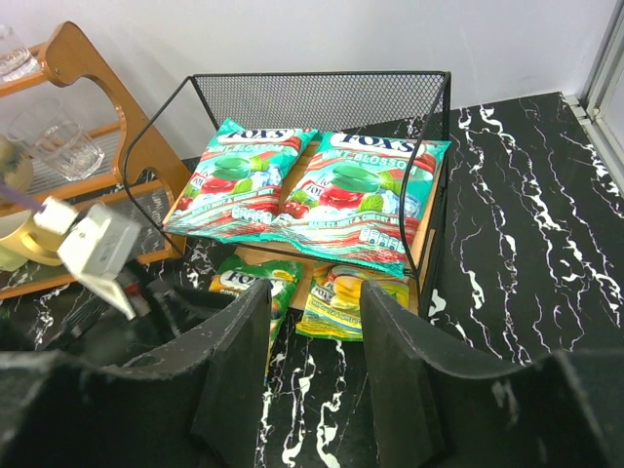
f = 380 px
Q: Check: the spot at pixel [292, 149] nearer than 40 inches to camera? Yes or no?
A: Yes.
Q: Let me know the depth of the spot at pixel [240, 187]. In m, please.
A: Around 0.379 metres.
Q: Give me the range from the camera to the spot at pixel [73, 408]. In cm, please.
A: Around 3.5 centimetres.
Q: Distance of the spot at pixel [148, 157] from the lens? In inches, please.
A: Around 23.0 inches.
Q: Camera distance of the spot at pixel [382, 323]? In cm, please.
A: Around 9.7 centimetres.
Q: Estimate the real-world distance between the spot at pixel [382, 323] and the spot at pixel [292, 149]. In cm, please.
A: Around 32.1 centimetres.
